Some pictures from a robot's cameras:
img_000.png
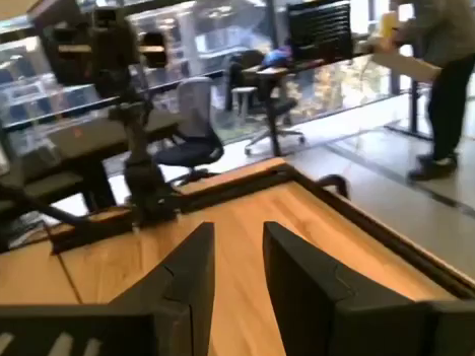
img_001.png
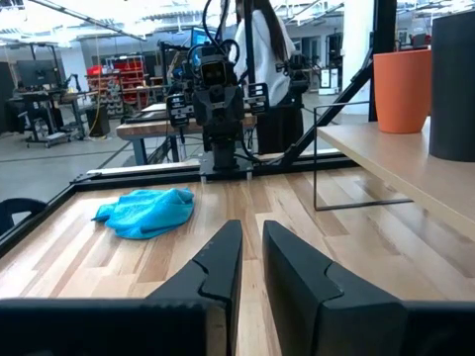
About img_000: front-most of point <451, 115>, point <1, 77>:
Point <451, 115>.
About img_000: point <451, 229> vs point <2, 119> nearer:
Point <451, 229>.
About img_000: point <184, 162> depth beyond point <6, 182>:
1.84 m.
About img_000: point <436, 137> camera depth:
2.62 m.
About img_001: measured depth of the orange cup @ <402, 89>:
0.41 m.
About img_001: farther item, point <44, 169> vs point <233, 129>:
Point <44, 169>.
